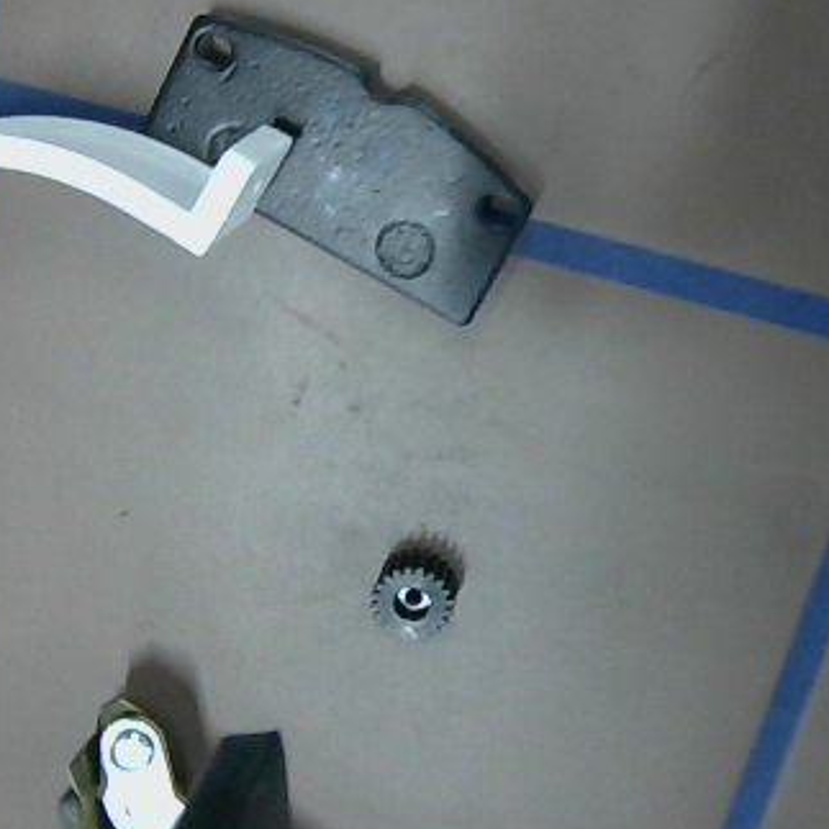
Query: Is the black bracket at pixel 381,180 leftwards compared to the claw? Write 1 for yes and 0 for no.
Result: 1
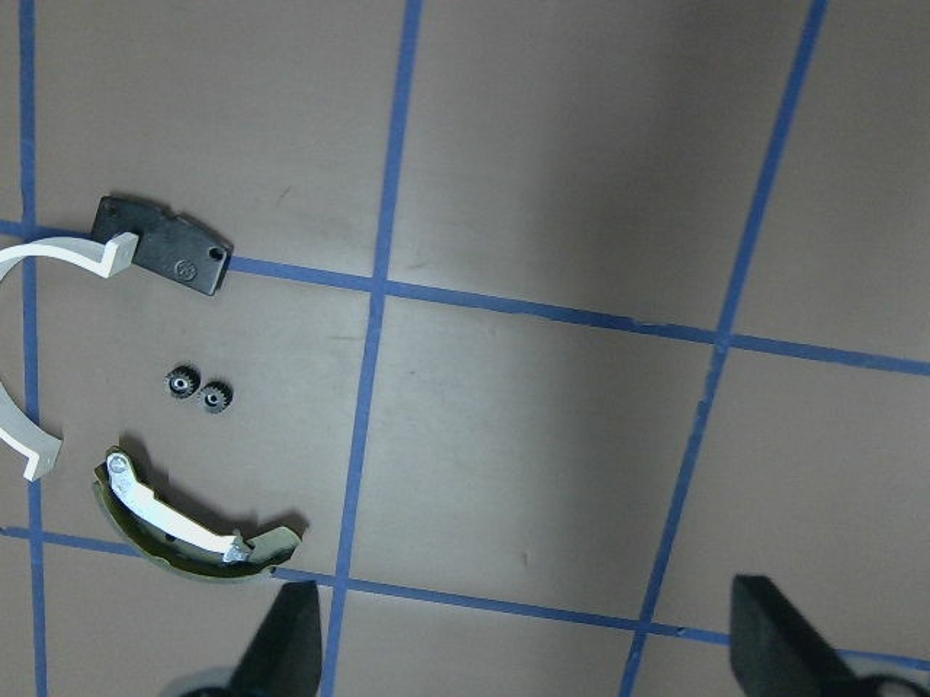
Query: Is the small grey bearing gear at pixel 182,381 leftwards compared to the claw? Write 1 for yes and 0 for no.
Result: 1
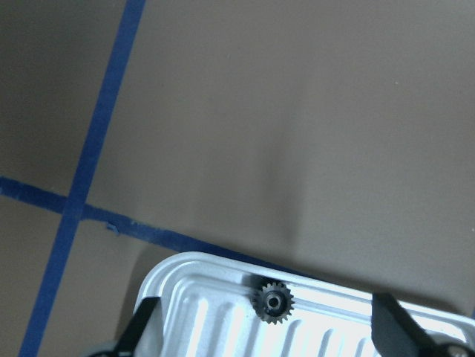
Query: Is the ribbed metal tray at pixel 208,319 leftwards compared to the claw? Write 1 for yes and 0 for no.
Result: 1
